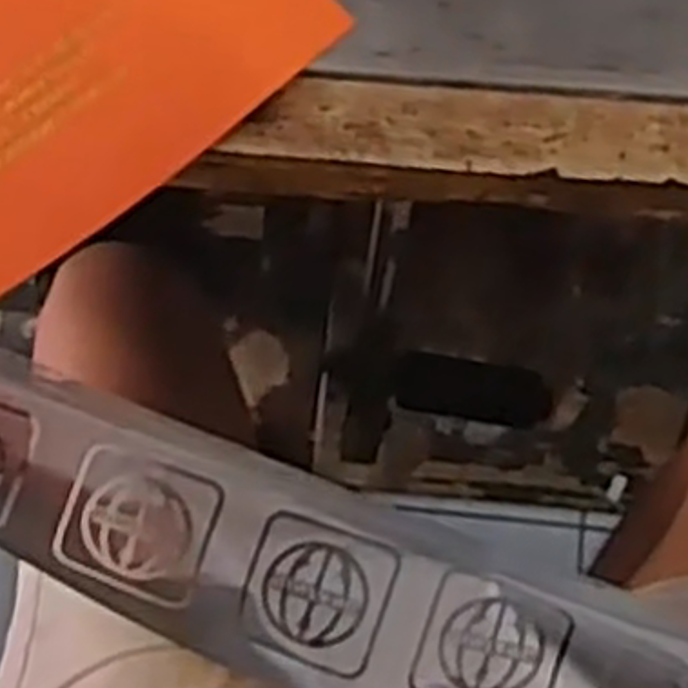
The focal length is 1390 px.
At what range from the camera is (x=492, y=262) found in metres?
1.427

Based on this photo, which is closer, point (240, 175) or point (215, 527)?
point (240, 175)

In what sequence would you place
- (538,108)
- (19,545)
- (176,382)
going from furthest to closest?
(176,382), (19,545), (538,108)

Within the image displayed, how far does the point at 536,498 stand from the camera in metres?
1.414

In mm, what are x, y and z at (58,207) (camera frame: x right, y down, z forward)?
(-105, -50, 513)

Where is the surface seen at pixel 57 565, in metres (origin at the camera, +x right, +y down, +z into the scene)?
(-0.132, 0.102, 0.632)

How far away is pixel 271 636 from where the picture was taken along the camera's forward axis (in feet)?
2.165

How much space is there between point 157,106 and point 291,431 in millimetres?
943

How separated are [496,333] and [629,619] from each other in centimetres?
76.8

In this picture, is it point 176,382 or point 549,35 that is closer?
point 549,35

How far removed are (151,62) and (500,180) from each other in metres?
0.140

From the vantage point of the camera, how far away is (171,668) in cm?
65.8

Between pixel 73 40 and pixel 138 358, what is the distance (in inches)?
13.67

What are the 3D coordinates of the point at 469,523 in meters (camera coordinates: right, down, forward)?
(0.127, 0.184, 1.407)

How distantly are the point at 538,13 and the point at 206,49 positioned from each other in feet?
0.421

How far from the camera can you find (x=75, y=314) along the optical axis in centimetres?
86.6

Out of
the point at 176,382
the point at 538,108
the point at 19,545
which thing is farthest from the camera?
the point at 176,382

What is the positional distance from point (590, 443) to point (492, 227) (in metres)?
0.244

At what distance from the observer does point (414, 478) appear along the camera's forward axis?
55.14 inches

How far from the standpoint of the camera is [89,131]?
1.714 ft

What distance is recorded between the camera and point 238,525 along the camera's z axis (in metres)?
0.668

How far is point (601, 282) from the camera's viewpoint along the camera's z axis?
1443mm
